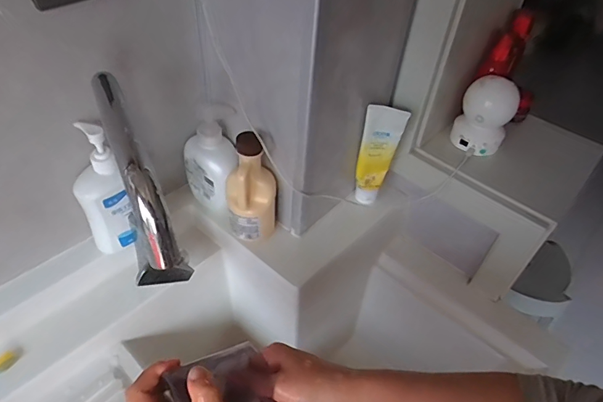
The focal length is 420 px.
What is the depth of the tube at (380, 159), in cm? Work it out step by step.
Endpoints: (390, 106), (365, 205)
Actual span ≈ 16.0 cm
Apparent span = √((390 - 365)² + (205 - 106)²) = 102 px
Distance = focal length · actual span / apparent span = 420 · 16.0 / 102 = 65.9 cm
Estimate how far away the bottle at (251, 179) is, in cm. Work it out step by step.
Endpoints: (251, 131), (251, 241)
Actual span ≈ 15.4 cm
Apparent span = 241 - 131 = 110 px
Distance = focal length · actual span / apparent span = 420 · 15.4 / 110 = 58.8 cm
